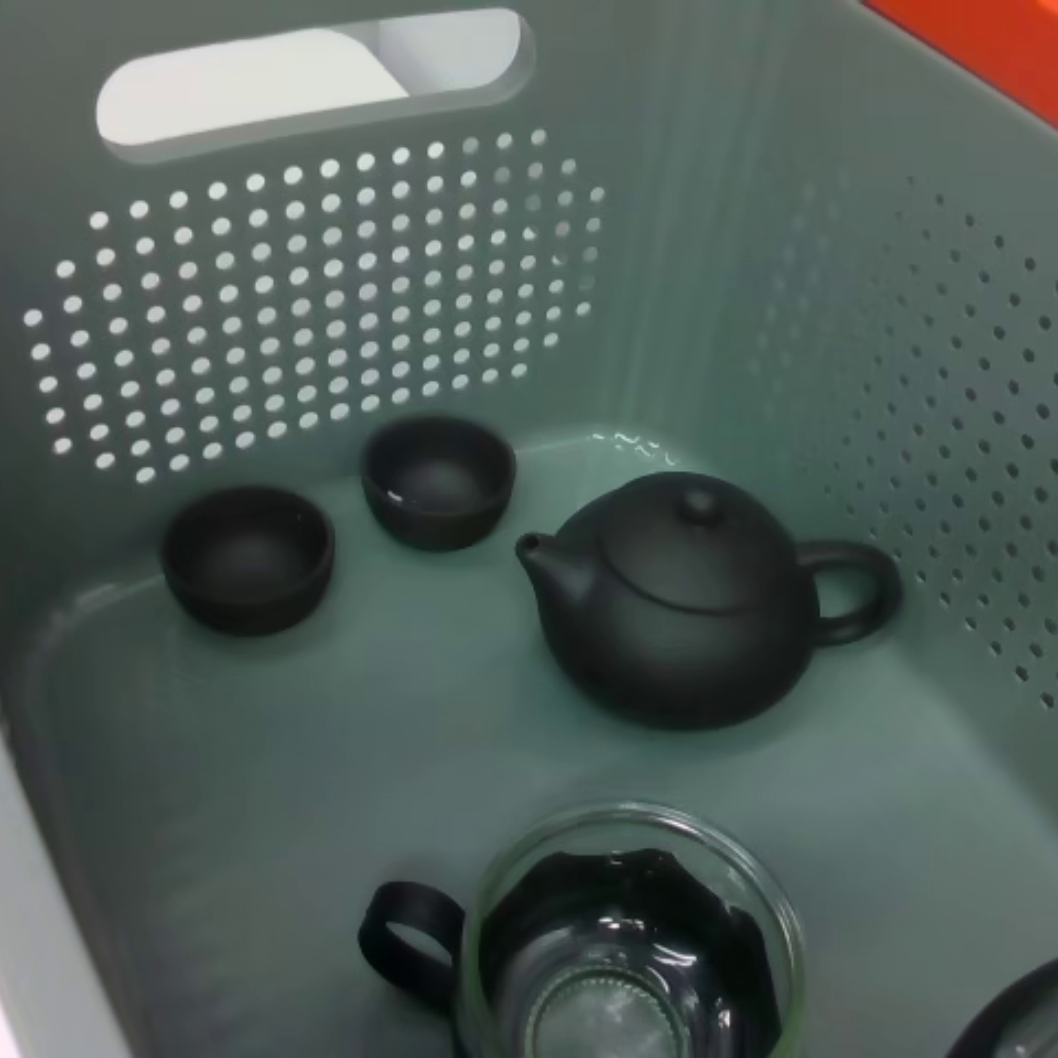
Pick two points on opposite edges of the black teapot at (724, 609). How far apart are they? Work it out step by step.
Actual size ≈ 7.3 cm
Endpoints: (656, 474), (771, 703)
Size in the image = √((771 − 656)² + (703 − 474)²) = 256 px
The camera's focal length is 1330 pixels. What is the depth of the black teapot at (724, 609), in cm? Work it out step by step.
Depth = focal length × actual size ÷ size in the image = 1330 × 7.3 ÷ 256 = 37.9 cm
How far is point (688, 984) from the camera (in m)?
0.33
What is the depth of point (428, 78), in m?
0.63
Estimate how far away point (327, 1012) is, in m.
0.32
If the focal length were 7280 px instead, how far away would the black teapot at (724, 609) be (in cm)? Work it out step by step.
Depth = focal length × actual size ÷ size in the image = 7280 × 7.3 ÷ 256 = 207.6 cm
